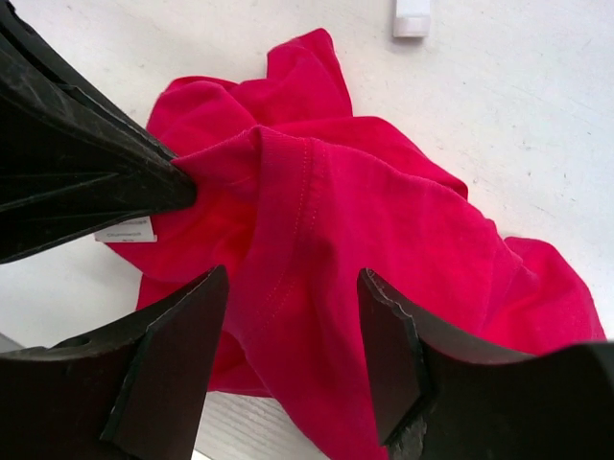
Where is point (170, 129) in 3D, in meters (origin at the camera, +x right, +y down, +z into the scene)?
(-0.099, -0.077, 0.270)

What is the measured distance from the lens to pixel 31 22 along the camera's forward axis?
340mm

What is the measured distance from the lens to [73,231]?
0.14 m

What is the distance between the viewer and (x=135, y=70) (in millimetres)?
331

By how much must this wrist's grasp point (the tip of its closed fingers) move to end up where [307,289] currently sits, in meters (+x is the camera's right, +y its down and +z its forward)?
(0.006, 0.007, 0.013)

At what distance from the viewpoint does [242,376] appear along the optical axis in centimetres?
24.6

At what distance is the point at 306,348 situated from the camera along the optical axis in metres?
0.17

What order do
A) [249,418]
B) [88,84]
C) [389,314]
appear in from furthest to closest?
[249,418], [88,84], [389,314]

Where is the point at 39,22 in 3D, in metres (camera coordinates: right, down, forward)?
(-0.244, -0.195, 0.340)

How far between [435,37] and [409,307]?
1.061 ft

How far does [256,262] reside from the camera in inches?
6.30

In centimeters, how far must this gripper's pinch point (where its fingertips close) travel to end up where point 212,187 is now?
5.1

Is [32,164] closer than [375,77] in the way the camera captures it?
Yes

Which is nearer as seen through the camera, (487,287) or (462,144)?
(487,287)

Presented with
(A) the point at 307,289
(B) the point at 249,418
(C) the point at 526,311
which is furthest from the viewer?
(B) the point at 249,418

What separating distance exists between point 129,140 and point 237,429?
0.22 meters

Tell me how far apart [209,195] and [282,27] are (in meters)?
0.25

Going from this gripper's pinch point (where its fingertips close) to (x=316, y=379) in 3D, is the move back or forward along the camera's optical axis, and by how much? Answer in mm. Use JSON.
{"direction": "forward", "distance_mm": 26}

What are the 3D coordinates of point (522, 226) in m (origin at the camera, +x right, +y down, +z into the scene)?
(0.176, -0.008, 0.305)

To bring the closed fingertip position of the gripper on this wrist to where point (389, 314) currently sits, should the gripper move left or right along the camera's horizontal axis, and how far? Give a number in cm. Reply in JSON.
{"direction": "right", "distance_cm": 2.8}

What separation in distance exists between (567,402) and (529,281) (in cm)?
23.1

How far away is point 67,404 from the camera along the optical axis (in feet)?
0.18

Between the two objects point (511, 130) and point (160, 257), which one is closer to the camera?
point (160, 257)

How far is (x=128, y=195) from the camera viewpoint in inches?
5.59

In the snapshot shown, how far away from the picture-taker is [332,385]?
0.17 m

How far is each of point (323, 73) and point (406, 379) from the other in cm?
26.7

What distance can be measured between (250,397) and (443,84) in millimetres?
305
